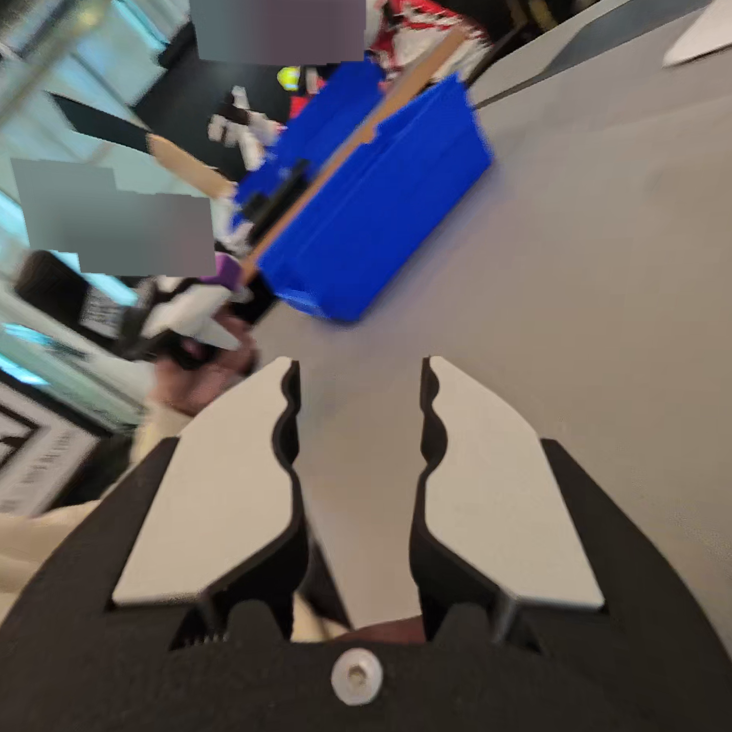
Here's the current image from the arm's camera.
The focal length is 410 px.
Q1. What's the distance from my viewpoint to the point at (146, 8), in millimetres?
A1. That's 4069 millimetres.

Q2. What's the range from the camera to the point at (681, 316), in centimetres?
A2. Somewhere near 20.7 centimetres.

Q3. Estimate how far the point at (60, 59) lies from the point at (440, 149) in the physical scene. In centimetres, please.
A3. Close to 526.6 centimetres.

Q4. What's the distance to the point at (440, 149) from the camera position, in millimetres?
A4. 477 millimetres, roughly.

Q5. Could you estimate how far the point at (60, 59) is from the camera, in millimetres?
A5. Maybe 4008 millimetres.

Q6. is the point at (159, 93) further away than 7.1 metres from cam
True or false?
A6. false

